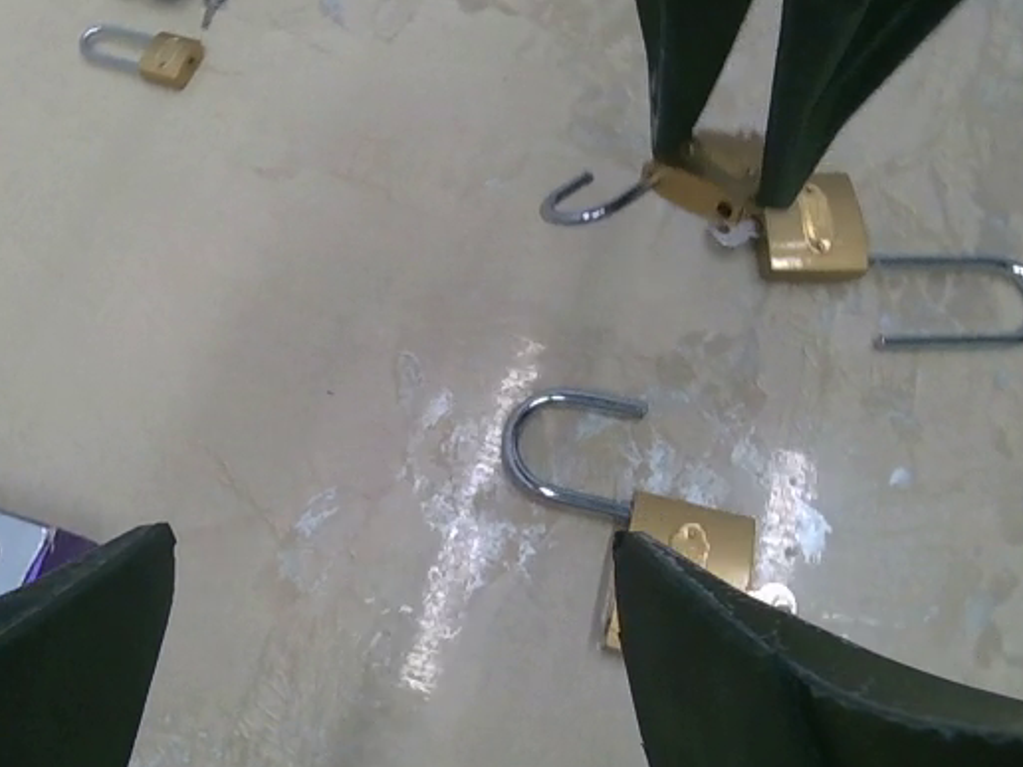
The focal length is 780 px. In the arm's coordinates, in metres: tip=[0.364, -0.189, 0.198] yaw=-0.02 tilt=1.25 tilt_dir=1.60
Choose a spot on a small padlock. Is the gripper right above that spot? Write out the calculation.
Small padlock: pixel (815, 236)
Spot straight below the gripper: (467, 660)
Gap right in the picture ≈ 0.167 m
Gap up in the picture ≈ 0.185 m
Picture right, in the arm's axes = (cos(yaw), sin(yaw)) = (cos(-0.02), sin(-0.02)) = (1.000, -0.020)
Picture up, in the arm's axes = (-sin(yaw), cos(yaw)) = (0.020, 1.000)
Move = gap right · picture right + gap up · picture up = 0.167 · (1.000, -0.020) + 0.185 · (0.020, 1.000) = (0.171, 0.182) m
New position = tip + move = (0.364, -0.189) + (0.171, 0.182) = (0.535, -0.007) m
Length of the move = √(0.171² + 0.182²) = 0.250 m
Lined up (within 0.02 m)? 0.250 ≥ 0.02, so no
